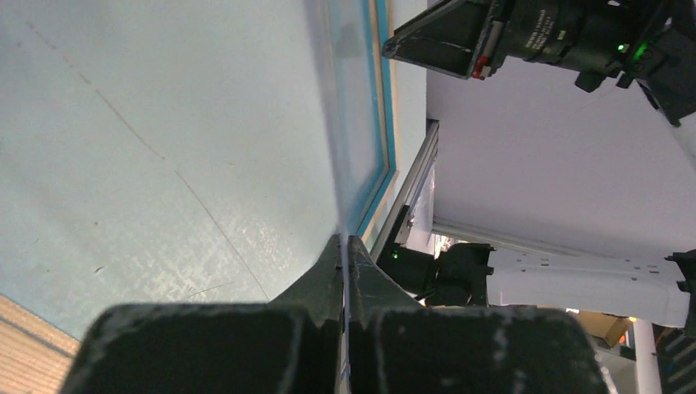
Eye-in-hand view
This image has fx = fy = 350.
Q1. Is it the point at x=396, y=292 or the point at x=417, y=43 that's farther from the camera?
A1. The point at x=417, y=43.

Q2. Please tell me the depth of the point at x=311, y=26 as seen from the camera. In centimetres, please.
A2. Approximately 23.6 centimeters.

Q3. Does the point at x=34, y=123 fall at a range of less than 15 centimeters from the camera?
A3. Yes.

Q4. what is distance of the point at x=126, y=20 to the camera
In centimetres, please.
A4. Approximately 12.8 centimeters.

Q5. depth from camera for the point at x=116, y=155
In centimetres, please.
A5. Approximately 13.4 centimeters.

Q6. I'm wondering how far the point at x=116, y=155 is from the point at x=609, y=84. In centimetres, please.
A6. Approximately 65.0 centimeters.

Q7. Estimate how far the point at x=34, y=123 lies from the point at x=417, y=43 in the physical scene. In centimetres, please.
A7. Approximately 28.0 centimeters.

